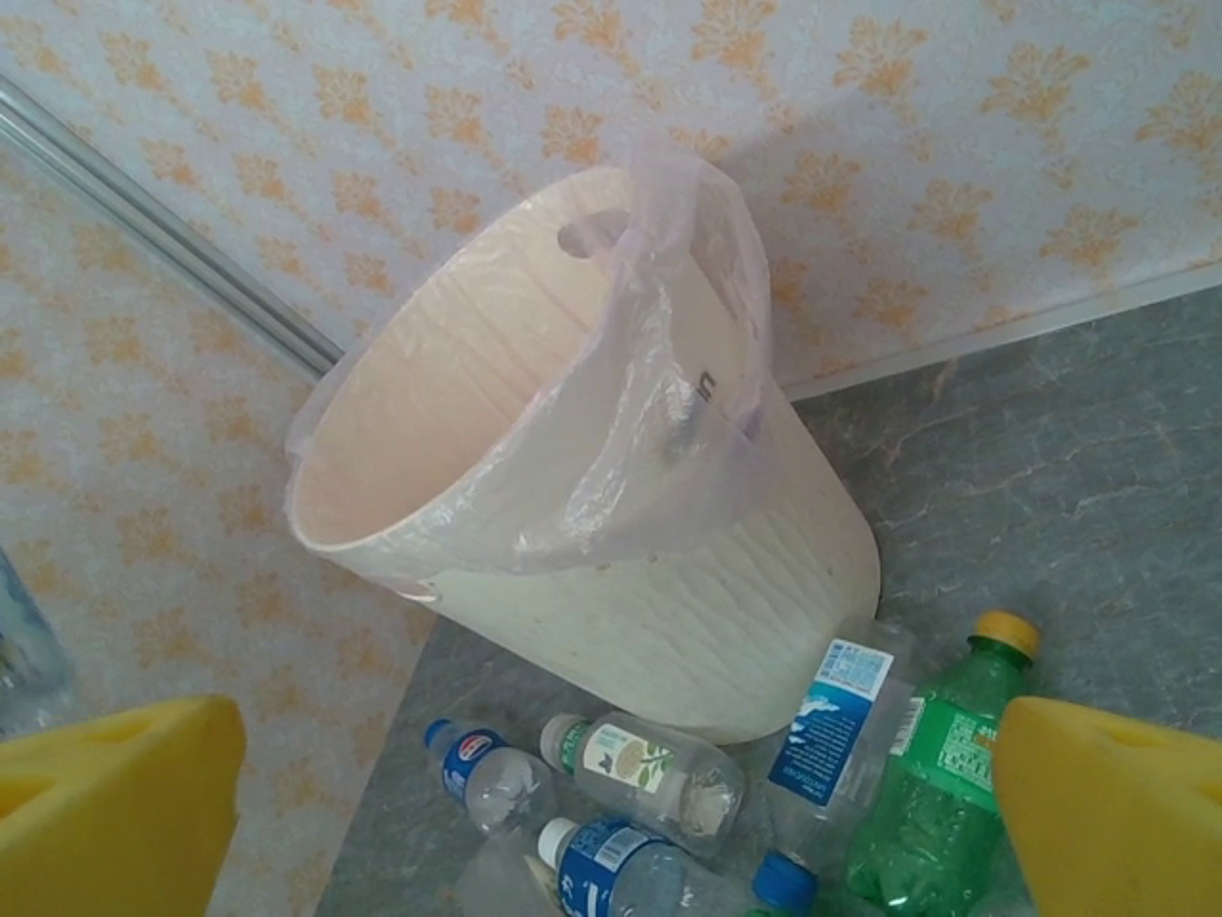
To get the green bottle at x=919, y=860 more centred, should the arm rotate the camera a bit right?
yes
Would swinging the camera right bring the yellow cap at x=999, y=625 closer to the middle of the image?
yes
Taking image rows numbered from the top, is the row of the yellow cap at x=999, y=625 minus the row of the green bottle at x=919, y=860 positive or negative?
negative
